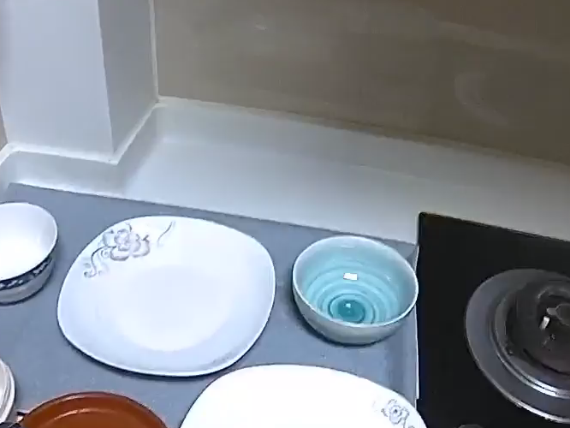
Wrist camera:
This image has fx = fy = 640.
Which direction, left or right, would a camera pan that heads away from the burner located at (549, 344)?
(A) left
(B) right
(A)
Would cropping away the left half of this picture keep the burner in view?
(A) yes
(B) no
(A)
